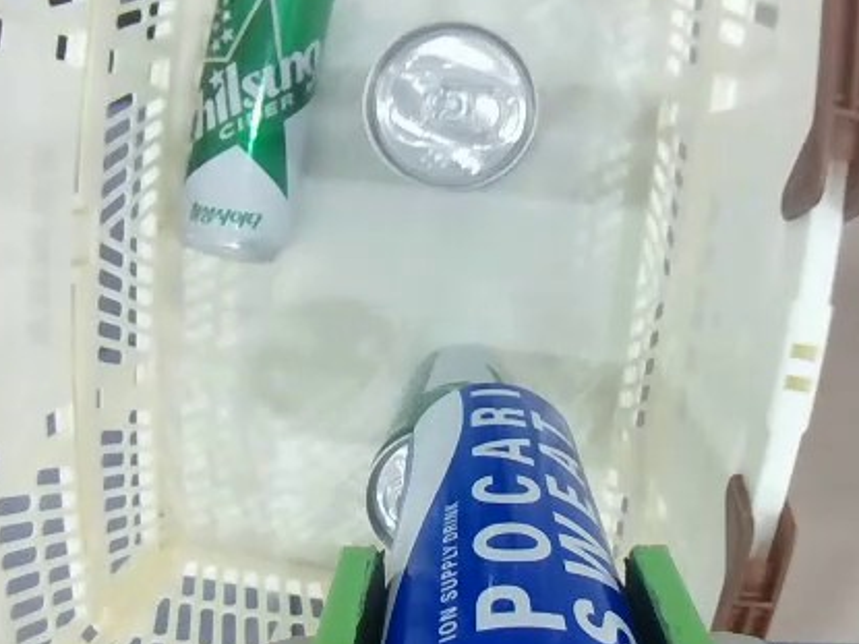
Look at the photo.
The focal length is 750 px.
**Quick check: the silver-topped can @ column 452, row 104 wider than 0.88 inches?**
yes

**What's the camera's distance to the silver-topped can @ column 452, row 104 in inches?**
8.4

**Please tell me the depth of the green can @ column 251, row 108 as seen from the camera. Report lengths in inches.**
11.4

